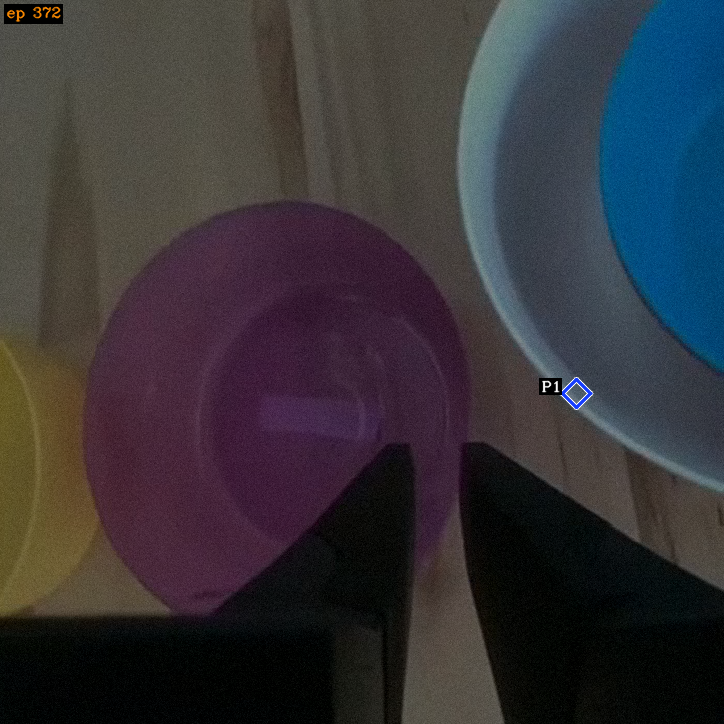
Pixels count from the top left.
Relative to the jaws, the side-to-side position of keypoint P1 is 31 mm to the right.
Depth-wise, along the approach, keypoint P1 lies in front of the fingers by 34 mm.
